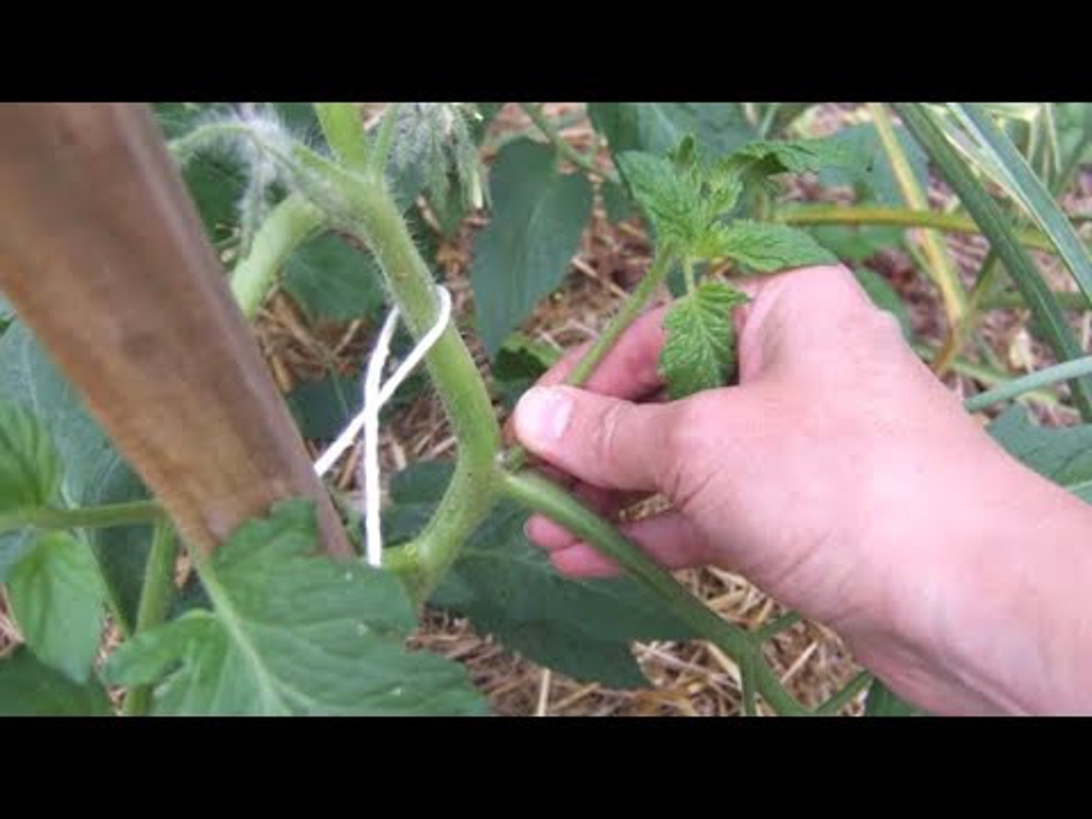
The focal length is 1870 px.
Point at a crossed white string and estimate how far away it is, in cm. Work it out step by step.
Position in the image: (374, 417)
Endpoints: (367, 560), (437, 285)
Span in pixels = √((437 − 367)² + (560 − 285)²) = 284 px
Real span ≈ 8.6 cm
Distance from the camera = focal length × real span ÷ span in pixels = 1870 × 8.6 ÷ 284 = 56.6 cm
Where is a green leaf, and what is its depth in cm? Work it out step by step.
Position in the image: (290, 638)
Endpoints: (121, 647), (462, 669)
Span in pixels = √((462 − 121)² + (669 − 647)²) = 342 px
Real span ≈ 8.7 cm
Distance from the camera = focal length × real span ÷ span in pixels = 1870 × 8.7 ÷ 342 = 47.6 cm
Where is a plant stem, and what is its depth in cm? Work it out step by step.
Position in the image: (442, 360)
Endpoints: (301, 146), (474, 524)
Span in pixels = √((474 − 301)² + (524 − 146)²) = 416 px
Real span ≈ 12.2 cm
Distance from the camera = focal length × real span ÷ span in pixels = 1870 × 12.2 ÷ 416 = 54.8 cm
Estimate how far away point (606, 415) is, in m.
0.58
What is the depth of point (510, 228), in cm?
76.3
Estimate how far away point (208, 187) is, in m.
0.67
